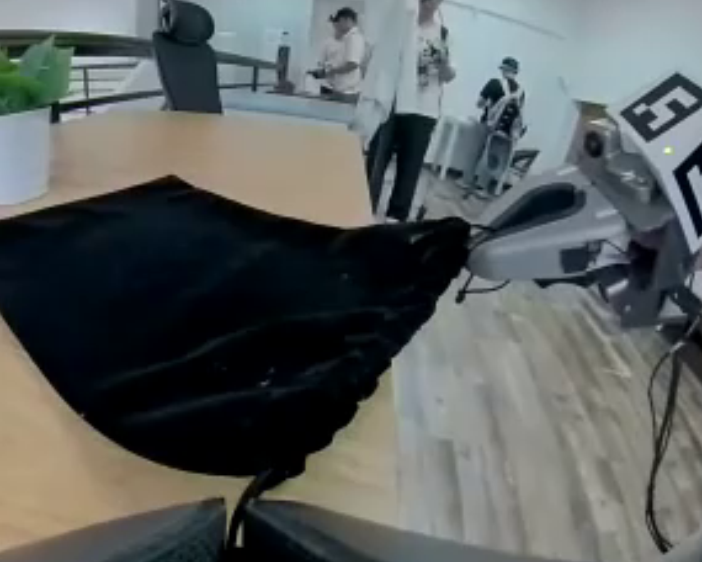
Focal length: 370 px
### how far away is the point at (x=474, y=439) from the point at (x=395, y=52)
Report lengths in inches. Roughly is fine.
63 inches

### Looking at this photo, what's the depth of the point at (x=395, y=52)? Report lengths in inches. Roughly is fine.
63 inches

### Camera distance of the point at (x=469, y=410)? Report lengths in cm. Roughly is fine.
141 centimetres

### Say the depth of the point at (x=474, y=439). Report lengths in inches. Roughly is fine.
51 inches

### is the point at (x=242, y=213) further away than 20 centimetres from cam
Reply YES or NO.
YES

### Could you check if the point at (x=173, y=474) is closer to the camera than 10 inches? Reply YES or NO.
YES

